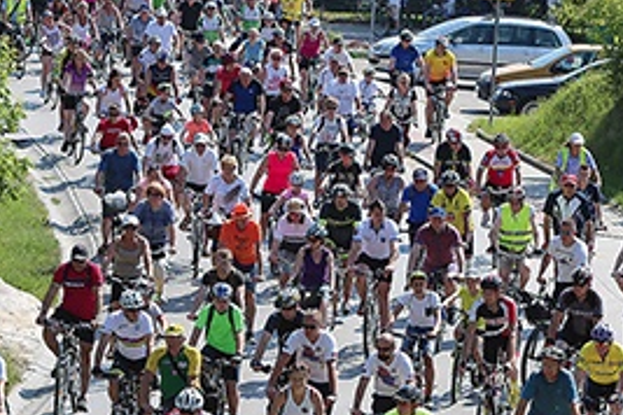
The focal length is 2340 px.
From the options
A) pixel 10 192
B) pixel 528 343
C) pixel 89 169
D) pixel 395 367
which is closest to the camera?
pixel 395 367

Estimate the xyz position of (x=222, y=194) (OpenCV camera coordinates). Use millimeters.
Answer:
(-1030, -149, 27189)

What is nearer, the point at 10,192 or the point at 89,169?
the point at 10,192

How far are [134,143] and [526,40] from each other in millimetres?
17746

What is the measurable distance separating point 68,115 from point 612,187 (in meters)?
8.84

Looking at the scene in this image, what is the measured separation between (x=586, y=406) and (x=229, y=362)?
10.5ft

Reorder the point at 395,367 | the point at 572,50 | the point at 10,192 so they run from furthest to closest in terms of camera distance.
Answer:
the point at 572,50 → the point at 10,192 → the point at 395,367

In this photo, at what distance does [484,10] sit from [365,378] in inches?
1773

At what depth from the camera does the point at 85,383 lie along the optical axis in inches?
878

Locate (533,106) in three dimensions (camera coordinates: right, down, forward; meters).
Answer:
(4.11, -1.88, 43.46)

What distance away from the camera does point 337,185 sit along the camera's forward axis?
85.6 feet

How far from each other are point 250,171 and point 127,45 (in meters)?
8.84

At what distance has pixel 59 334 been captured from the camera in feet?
72.2

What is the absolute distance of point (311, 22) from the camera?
133 feet

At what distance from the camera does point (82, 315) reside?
2189 cm

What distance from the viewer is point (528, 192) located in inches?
1406

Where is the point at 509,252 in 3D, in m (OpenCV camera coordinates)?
(2.17, 0.50, 25.65)

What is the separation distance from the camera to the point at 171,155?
95.7 ft

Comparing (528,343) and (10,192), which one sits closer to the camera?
(528,343)

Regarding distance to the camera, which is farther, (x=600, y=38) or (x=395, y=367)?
(x=600, y=38)

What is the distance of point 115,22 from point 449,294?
1987 cm

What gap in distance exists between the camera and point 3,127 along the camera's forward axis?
3090 centimetres

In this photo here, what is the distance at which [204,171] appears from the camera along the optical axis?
2815cm
